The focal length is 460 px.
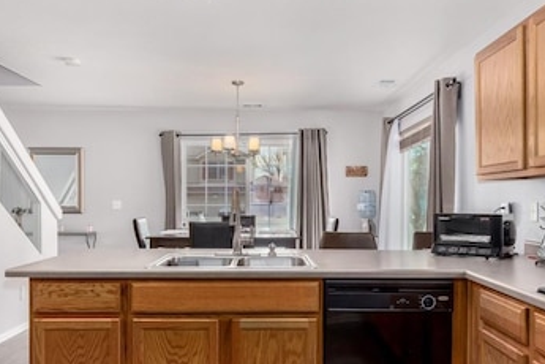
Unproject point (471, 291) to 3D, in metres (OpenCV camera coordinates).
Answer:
(0.91, 0.50, 2.09)

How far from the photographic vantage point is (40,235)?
450cm

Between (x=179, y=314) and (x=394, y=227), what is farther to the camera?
(x=394, y=227)

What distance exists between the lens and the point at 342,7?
299 cm

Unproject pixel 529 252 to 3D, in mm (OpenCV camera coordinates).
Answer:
(1472, 405, 2636)

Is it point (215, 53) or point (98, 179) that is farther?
point (98, 179)

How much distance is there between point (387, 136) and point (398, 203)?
850mm

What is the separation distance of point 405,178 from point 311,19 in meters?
3.04

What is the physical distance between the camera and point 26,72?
451 cm

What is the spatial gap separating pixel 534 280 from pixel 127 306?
5.73 feet

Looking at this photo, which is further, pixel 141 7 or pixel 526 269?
pixel 141 7

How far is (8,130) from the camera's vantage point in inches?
160

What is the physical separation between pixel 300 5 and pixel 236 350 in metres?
2.10

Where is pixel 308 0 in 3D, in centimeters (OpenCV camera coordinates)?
(22, -111, 289)

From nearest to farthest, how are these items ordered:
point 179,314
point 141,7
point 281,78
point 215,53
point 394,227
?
1. point 179,314
2. point 141,7
3. point 215,53
4. point 281,78
5. point 394,227

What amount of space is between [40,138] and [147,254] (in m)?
4.56

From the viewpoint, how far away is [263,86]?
510cm

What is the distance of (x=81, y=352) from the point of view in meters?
2.07

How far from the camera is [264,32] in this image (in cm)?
345

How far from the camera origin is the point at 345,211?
655 cm

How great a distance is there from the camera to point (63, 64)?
428cm

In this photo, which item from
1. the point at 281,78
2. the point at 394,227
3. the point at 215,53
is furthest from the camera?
the point at 394,227

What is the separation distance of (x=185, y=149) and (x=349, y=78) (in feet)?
9.03
